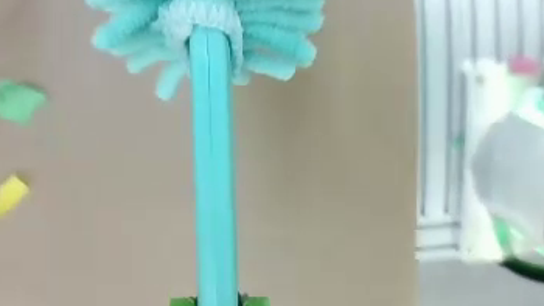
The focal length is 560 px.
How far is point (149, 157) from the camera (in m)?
0.489
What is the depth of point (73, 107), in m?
0.479
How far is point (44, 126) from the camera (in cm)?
48.7
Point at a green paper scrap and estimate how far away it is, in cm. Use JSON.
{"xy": [17, 98], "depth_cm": 47.6}
